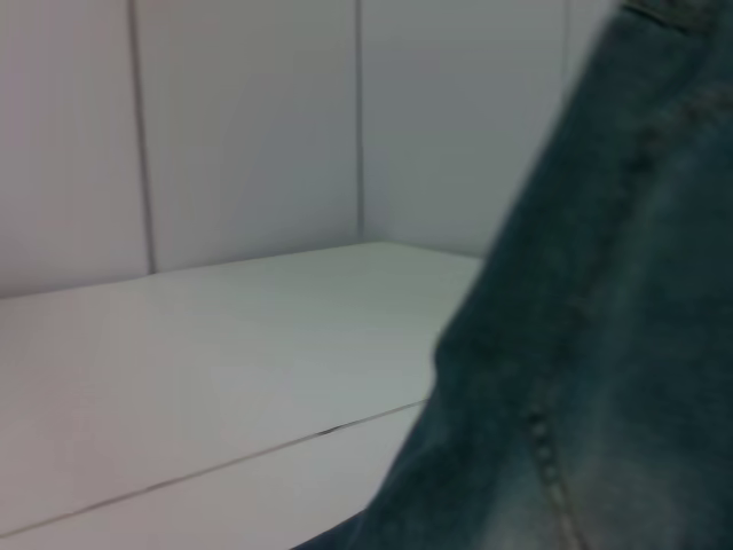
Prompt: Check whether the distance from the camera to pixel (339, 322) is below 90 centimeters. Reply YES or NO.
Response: YES

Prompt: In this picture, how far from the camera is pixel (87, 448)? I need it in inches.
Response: 17.4

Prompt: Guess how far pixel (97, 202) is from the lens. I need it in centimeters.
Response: 93.7

